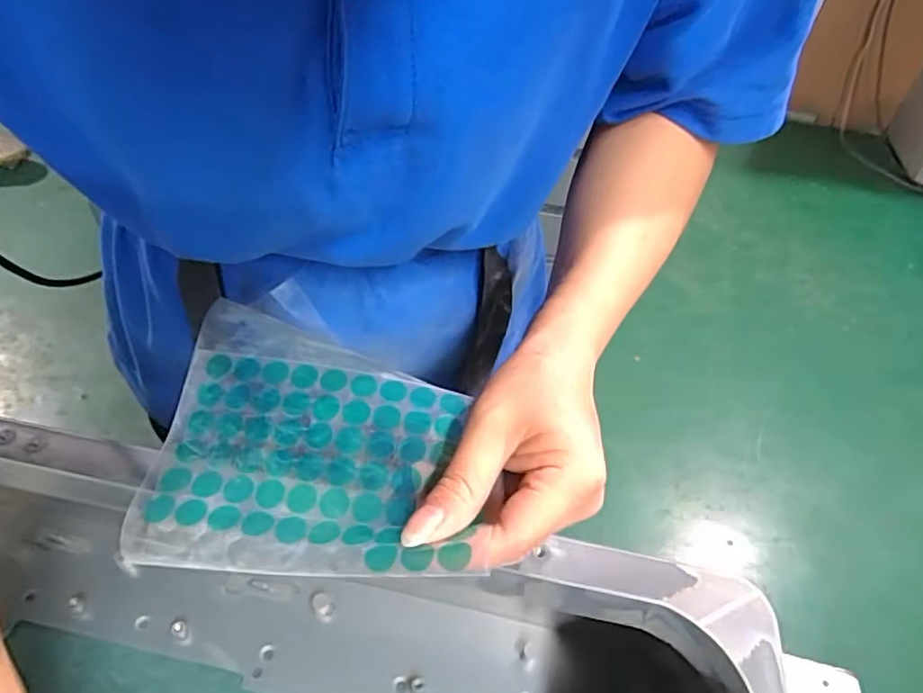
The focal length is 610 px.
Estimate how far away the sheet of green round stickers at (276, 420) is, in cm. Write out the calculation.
Endpoints: (122, 529), (475, 529)
Actual size ≈ 14.6 cm
Size in pixels = 475 − 122 = 353 px
Depth = focal length × actual size / size in pixels = 610 × 14.6 / 353 = 25.2 cm
